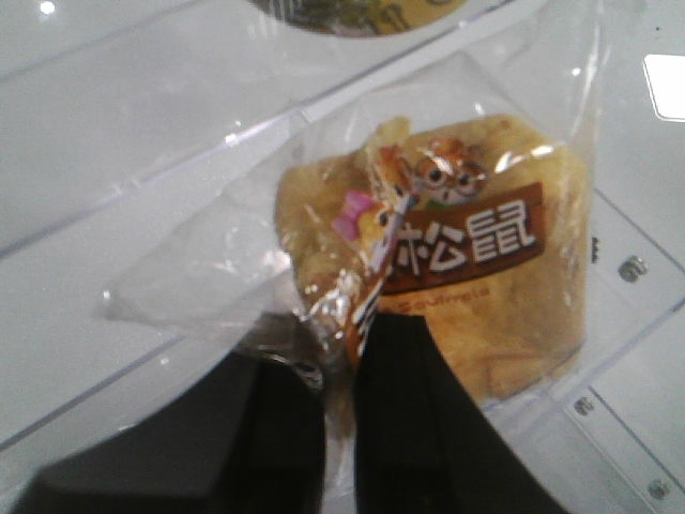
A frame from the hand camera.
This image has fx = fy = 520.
### How much distance separates the camera from the point at 580,402? No need to be exact.
27 cm

### Please report the distance between the lens and the point at 568,302. No need to be exact.
15 cm

### What's the range from the camera to the point at 146,64? No need to be exact.
37 cm

### How much farther from the viewer is the point at 469,286 than the point at 283,382? No need to be exact.
4 cm

### Judging from the image, how far is the point at 580,402 from the point at 74,25? No need to be exact.
41 cm

### Does the point at 74,25 lie beyond 24 cm of the camera? Yes or no?
yes

### What is the distance between the camera and the point at 410,110? No need to be exact.
36 cm

